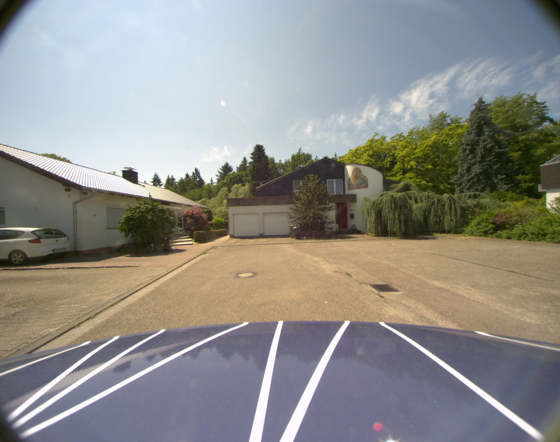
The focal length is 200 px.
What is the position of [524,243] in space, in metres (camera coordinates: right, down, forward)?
(11.95, 1.00, 9.64)

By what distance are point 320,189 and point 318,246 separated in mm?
5676

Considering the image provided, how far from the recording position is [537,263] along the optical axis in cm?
632

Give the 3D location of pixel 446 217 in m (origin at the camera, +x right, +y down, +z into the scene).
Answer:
(12.26, -0.45, 14.54)

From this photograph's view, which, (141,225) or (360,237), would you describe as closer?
(141,225)

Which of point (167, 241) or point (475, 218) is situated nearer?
point (167, 241)

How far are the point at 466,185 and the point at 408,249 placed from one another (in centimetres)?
2552

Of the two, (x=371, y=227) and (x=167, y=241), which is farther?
(x=371, y=227)

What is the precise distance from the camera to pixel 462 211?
14149 millimetres

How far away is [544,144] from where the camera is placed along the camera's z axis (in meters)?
29.4

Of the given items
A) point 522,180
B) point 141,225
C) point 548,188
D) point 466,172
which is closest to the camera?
point 141,225

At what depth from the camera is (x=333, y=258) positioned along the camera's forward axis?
8.47 m

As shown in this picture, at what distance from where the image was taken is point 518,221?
35.5 ft

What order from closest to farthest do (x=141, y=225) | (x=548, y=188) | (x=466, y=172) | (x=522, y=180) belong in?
(x=141, y=225) → (x=548, y=188) → (x=466, y=172) → (x=522, y=180)

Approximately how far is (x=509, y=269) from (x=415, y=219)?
7.79 metres

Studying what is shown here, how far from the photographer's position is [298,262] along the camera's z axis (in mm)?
7916

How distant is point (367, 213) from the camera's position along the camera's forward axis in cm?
1565

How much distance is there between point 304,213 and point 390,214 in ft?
20.2

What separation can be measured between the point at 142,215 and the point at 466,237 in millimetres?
18878

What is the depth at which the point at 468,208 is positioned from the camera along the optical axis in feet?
45.7

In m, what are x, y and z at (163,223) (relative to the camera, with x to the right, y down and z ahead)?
(-6.69, 0.02, 11.20)

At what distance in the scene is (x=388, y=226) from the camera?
13315mm

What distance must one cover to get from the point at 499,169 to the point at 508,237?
21.5 meters
